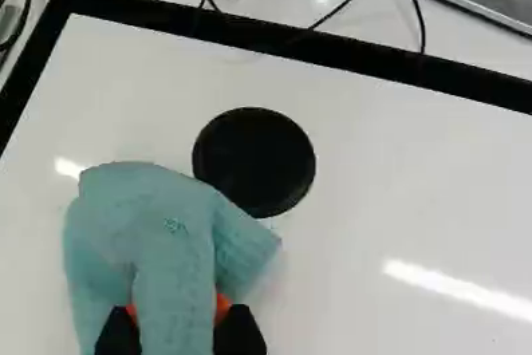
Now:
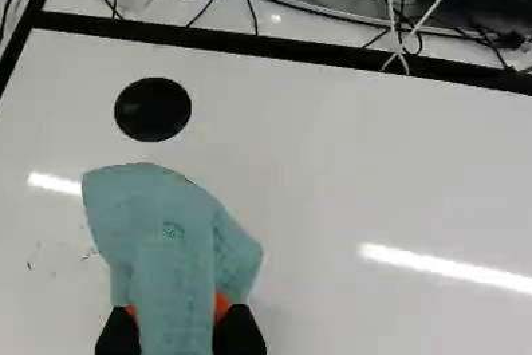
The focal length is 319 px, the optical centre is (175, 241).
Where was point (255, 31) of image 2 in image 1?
[419, 47]
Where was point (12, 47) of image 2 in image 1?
[39, 40]
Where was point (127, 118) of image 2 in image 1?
[214, 173]
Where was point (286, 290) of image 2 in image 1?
out of view
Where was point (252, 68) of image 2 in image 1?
[412, 107]
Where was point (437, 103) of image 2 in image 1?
out of view
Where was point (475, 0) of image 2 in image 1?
out of view
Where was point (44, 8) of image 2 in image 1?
out of view
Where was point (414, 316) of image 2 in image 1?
out of view
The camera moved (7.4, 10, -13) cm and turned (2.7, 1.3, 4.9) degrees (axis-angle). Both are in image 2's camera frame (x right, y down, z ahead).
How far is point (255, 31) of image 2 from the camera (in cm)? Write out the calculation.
Match in image 1: (419, 47)
Lens distortion: too large to triangulate
Depth ≈ 38.5 cm
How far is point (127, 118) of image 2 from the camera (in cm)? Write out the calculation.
Match in image 1: (214, 173)
Lens distortion: small
Without the rotation = (214, 173) rotated by (-2.7, -1.3, -4.9) degrees = (201, 186)
Disparity in x = 201 − 127 = 74 px
Pixels from centre = 201 − 175 = 26 px
Depth = (focal length × move right − pixels from centre × move ahead) / disparity = (319 × 7.4 − 26 × (-13)) / 74 = (2360.6 − (-338)) / 74 = 2698.6 / 74 = 36.5 cm
